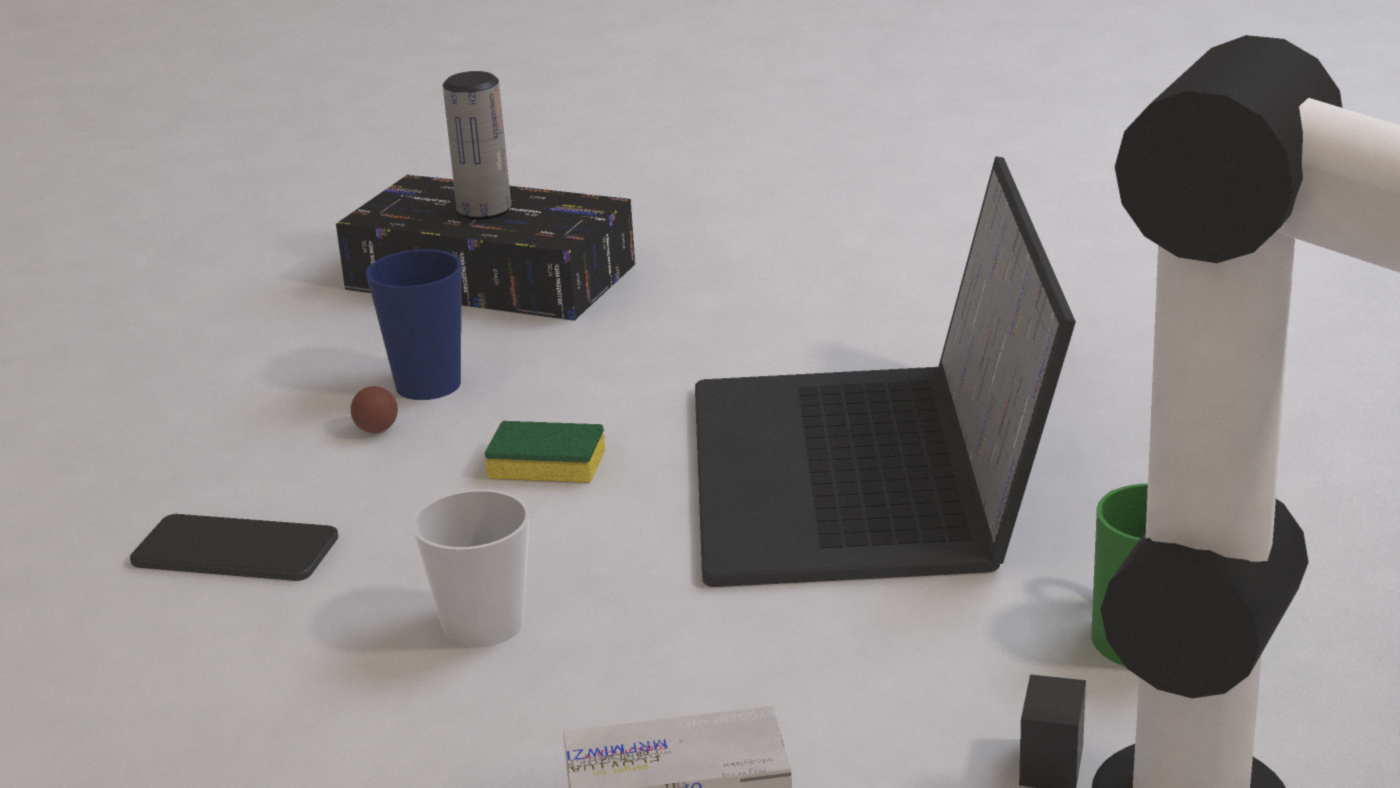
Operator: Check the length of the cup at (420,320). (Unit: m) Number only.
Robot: 0.13
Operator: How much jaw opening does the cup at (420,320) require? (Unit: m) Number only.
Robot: 0.07
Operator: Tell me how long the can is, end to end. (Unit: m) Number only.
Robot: 0.14
